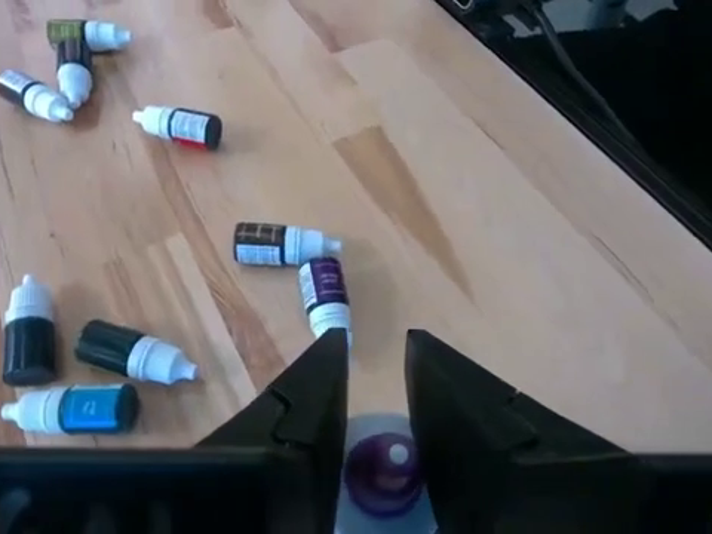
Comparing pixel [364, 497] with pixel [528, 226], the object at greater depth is pixel [528, 226].
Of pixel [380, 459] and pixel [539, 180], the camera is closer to pixel [380, 459].
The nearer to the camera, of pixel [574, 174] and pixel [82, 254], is pixel [82, 254].
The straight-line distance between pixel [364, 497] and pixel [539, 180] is 226 mm.
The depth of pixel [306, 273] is 214 mm.
